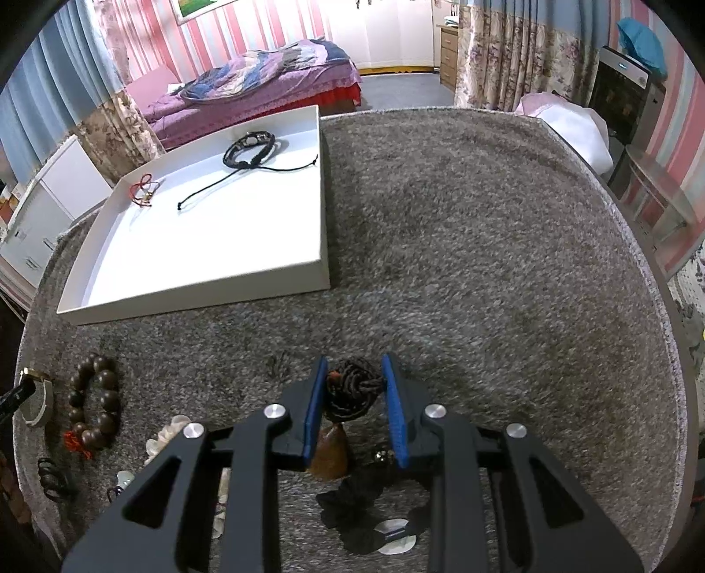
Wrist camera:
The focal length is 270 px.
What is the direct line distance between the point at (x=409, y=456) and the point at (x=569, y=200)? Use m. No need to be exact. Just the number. 0.29
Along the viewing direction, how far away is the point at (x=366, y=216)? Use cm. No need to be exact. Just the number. 21
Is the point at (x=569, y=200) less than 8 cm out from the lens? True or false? false
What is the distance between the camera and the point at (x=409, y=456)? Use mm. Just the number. 61
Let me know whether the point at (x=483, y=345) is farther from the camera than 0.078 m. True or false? true
